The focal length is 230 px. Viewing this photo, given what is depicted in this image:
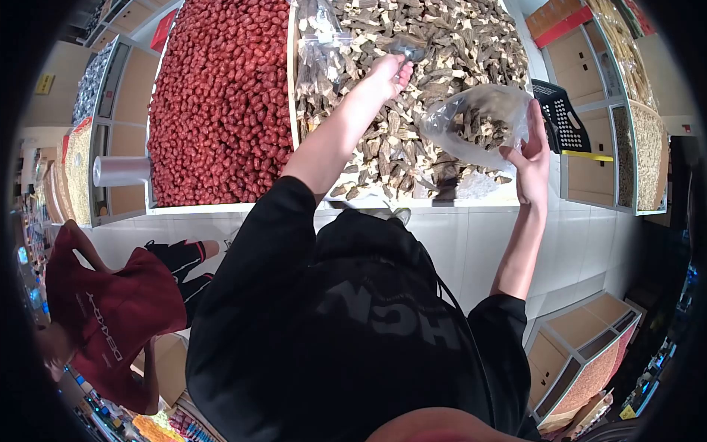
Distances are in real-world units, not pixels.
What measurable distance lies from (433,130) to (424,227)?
3.799 feet

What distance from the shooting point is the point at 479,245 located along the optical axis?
1.46 m

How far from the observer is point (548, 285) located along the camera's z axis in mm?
1540

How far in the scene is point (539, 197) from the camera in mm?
243

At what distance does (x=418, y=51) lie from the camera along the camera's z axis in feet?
1.19

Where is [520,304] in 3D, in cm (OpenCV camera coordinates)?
(29.3, 15.1, 30.4)

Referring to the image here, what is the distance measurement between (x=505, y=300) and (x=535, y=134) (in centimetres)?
27.7

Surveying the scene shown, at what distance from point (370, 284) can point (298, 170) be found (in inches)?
7.21

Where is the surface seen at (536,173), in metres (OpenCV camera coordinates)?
(0.251, -0.063, 0.232)

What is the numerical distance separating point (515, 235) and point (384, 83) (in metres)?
0.33

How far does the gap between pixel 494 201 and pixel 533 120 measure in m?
0.41

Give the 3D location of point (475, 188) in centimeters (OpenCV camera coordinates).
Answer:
(34.0, -9.1, 56.8)

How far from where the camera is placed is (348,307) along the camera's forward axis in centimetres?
23.1

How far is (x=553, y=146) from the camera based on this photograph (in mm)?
767

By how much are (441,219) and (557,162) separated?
1.30 m

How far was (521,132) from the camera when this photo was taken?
0.812 feet

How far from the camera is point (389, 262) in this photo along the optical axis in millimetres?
443

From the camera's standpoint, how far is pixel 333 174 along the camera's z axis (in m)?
0.33
